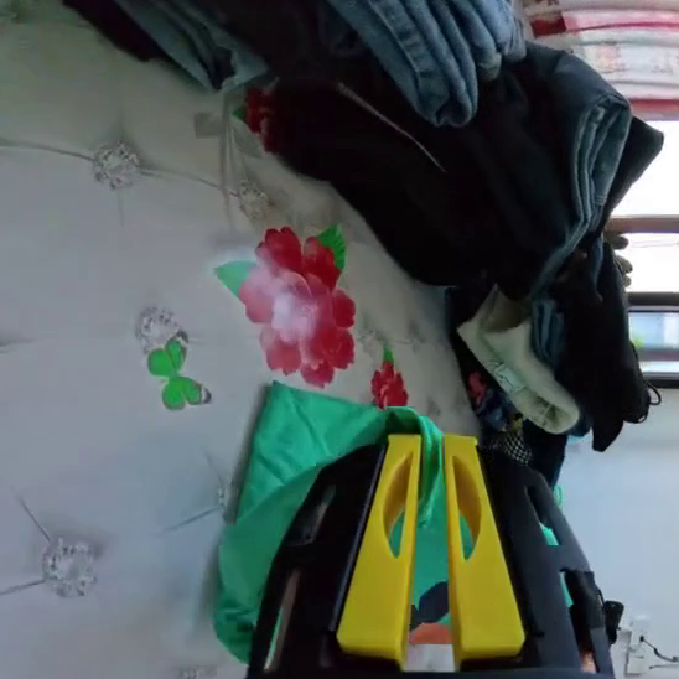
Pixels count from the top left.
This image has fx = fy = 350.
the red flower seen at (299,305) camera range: 40.7cm.
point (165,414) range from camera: 26.6cm.
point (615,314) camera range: 48.2cm.
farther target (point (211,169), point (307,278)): Point (307,278).
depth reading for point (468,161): 42.2cm.
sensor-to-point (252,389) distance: 33.8cm.
